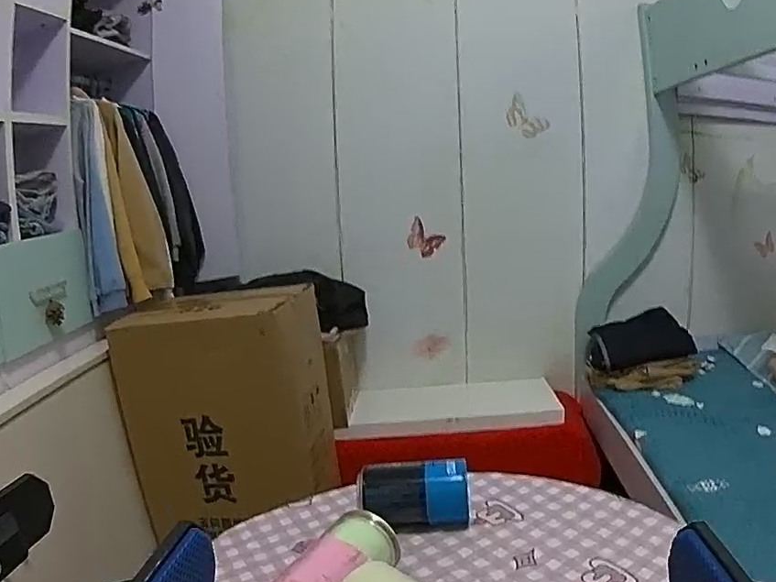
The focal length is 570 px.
(1) Can the hand, opened 10 cm, get around the blue can located at x=416, y=498? (Y/N)
Solution: Y.
(2) hey which is further back, the cardboard box located at x=344, y=345 or the blue can located at x=416, y=498
Solution: My answer is the cardboard box.
(3) How far is the cardboard box located at x=344, y=345 from the blue can located at x=416, y=498 in centimeters?
Solution: Close to 118.8 cm.
(4) Sanity check: how long is the blue can located at x=416, y=498 really in centimeters?
Solution: Probably 11.0 cm.
